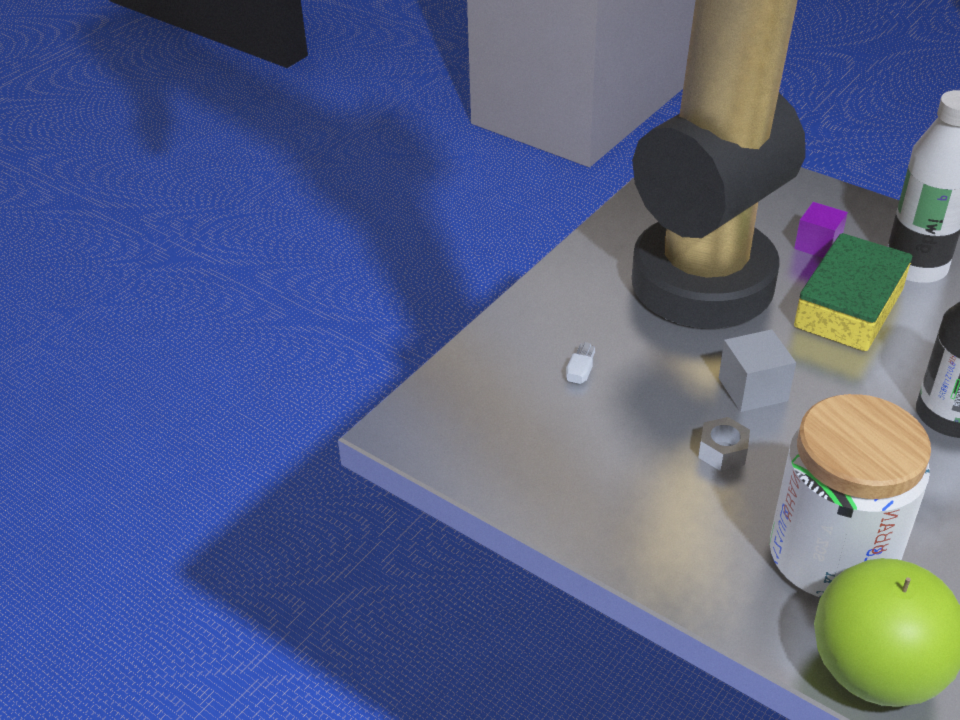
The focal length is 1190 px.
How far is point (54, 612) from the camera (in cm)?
155.2
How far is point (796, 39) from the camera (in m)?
2.658
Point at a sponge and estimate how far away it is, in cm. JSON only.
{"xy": [852, 291], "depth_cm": 90.5}
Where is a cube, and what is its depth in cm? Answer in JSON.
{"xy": [756, 370], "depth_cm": 83.8}
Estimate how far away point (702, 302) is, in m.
0.909
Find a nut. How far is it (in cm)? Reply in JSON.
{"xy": [727, 435], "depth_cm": 83.5}
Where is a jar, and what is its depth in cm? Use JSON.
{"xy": [848, 489], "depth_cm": 67.0}
